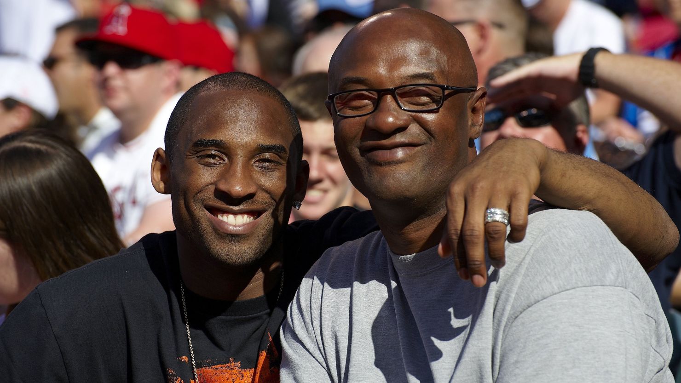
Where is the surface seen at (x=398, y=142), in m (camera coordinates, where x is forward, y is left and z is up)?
(2.07, -0.16, 0.13)

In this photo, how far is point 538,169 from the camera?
1812 millimetres

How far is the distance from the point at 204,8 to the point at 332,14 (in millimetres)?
2935

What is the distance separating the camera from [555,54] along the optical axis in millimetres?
6367

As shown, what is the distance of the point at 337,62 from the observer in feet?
7.34

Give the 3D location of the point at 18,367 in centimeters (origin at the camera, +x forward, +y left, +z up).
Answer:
(254, 107, -59)

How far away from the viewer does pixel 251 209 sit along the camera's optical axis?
2.54m

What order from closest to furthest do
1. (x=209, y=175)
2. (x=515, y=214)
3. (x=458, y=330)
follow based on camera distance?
(x=515, y=214)
(x=458, y=330)
(x=209, y=175)

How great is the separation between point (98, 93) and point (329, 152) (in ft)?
11.4

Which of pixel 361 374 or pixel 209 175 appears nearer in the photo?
pixel 361 374

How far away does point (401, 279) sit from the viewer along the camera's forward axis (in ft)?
7.08

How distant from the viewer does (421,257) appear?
211 cm

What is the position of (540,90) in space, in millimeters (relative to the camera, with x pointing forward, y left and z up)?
(3732, -978, 492)

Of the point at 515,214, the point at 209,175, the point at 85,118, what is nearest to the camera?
the point at 515,214

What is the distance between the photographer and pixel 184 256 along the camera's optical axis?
2768 mm

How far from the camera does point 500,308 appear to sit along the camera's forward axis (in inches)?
72.6

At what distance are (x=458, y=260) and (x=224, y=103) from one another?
1227 mm

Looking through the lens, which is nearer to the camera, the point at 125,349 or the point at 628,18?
the point at 125,349

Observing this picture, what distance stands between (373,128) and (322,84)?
7.33 feet

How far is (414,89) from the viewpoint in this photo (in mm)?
2082

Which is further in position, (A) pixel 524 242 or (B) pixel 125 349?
(B) pixel 125 349

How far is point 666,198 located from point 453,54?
1957 mm

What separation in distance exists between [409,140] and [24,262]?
1.98 m
